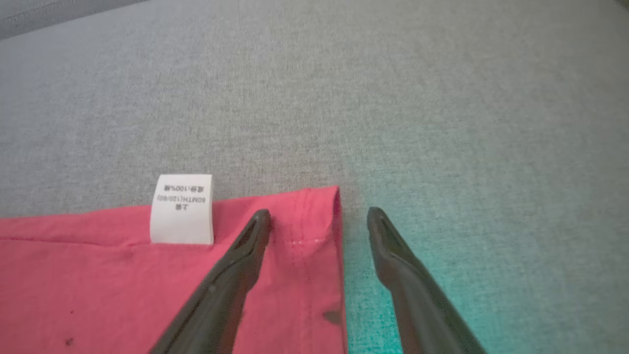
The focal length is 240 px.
the white care label near <181, 209> depth value: 10.5 cm.
more distant of the red cloth near <288, 275> / point <241, 166>: Point <241, 166>.
the bare cushion near <459, 196> range from camera: 11.6 cm.
point <571, 63> depth value: 14.9 cm.
camera distance point <454, 113> minus point <172, 280>: 3.0 cm.
camera-to-point <245, 221> distance: 11.0 cm.
camera depth of point <249, 225>: 9.5 cm.
